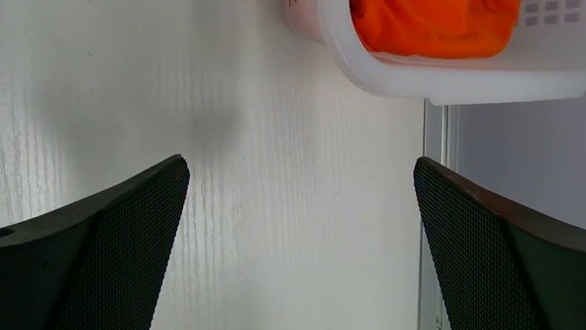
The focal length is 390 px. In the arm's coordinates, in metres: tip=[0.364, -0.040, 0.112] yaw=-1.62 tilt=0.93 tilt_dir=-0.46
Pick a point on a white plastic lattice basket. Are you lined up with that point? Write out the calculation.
White plastic lattice basket: at (562, 54)
Spot straight below the gripper: (225, 139)
Offset right in the picture ≈ 0.239 m
Offset up in the picture ≈ 0.061 m
Picture right, in the arm's axes = (cos(yaw), sin(yaw)) = (cos(-1.62), sin(-1.62)) = (-0.049, -0.999)
Picture up, in the arm's axes = (-sin(yaw), cos(yaw)) = (0.999, -0.049)
Move = offset right × picture right + offset up × picture up = 0.239 × (-0.049, -0.999) + 0.061 × (0.999, -0.049) = (0.049, -0.242) m
Goal = tip + move = (0.364, -0.040) + (0.049, -0.242) = (0.413, -0.282) m
Distance to move = √(0.049² + (-0.242)²) = 0.247 m
Lined up (within 0.02 m)? 0.247 ≥ 0.02, so no
